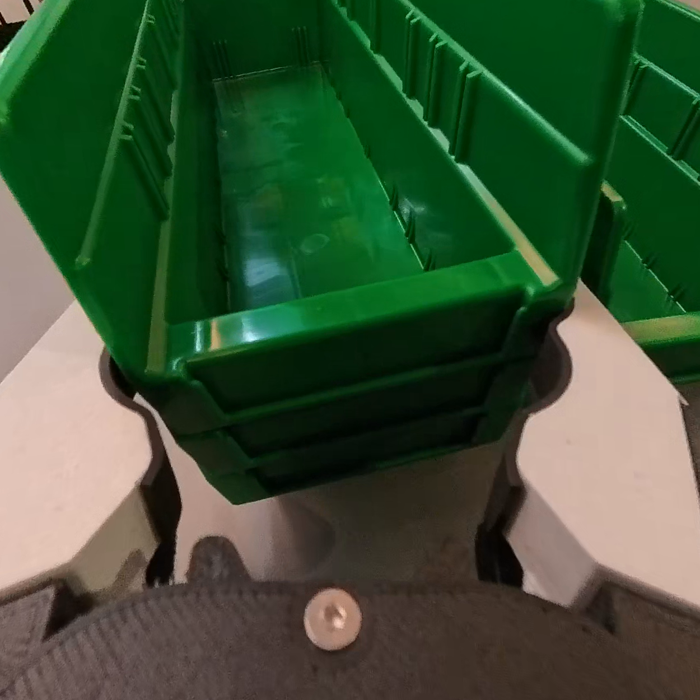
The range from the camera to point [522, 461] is 7.4 cm.
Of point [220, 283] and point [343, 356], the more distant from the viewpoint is point [220, 283].
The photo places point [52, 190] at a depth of 7.4 cm.
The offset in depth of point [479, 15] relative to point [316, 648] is 5.4 cm.
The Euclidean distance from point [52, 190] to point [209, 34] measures 26.7 cm.
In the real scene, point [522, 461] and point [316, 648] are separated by 4.1 cm, point to point.
